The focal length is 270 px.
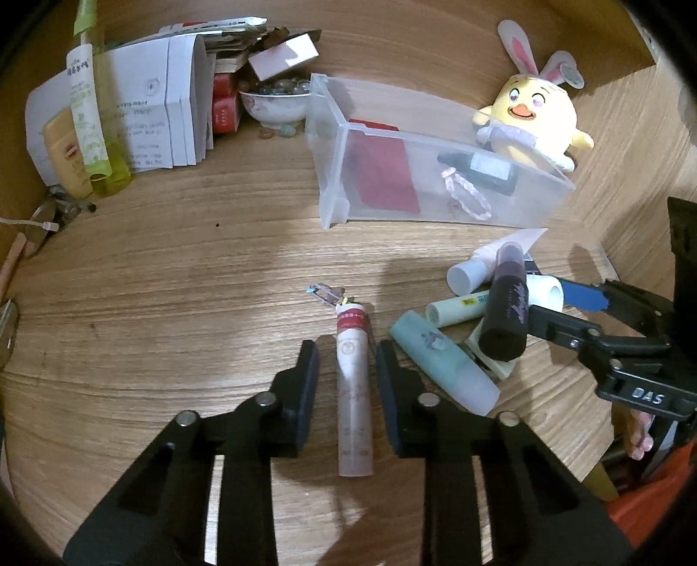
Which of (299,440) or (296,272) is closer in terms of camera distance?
(299,440)

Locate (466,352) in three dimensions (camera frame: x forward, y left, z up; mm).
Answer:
(139, -68, -41)

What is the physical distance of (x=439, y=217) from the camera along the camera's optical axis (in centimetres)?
21.2

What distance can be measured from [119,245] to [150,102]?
12.9cm

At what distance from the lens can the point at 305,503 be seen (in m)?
0.086

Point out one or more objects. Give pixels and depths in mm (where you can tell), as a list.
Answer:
- pale teal tube [440,365]: 125 mm
- clear plastic bin [331,174]
- red packet [384,170]: 159 mm
- wooden table [174,304]: 132 mm
- dark purple bottle [508,304]: 121 mm
- pink tube [354,392]: 109 mm

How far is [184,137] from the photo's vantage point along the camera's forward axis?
0.606 ft

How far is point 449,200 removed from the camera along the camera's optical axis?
0.195 metres

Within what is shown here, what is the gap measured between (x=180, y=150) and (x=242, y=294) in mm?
169

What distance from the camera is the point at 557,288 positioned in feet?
0.467

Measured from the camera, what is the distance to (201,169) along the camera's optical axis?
0.214 metres

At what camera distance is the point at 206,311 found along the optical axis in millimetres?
134

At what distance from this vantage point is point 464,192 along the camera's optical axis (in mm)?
190

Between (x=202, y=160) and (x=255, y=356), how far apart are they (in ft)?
0.705

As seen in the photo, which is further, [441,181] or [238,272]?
[441,181]

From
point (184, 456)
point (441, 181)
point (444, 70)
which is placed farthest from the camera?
point (444, 70)

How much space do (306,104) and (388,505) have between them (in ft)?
1.115

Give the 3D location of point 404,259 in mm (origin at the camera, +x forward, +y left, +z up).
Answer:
(184, -39, 15)
